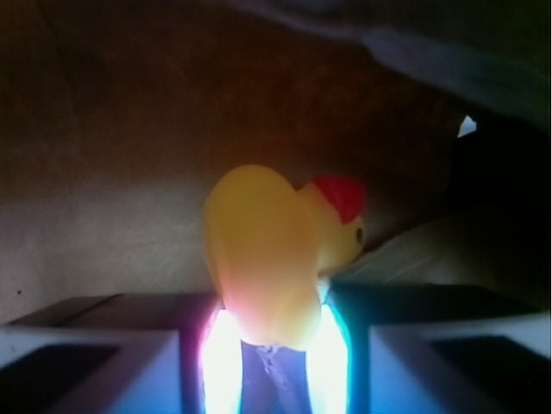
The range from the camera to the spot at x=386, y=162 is 7.2 cm.
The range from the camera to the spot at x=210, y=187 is 6.7 cm.
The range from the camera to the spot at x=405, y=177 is 7.3 cm.
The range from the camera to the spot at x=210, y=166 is 6.6 cm.
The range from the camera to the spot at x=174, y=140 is 6.3 cm.
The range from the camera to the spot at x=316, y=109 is 6.7 cm.
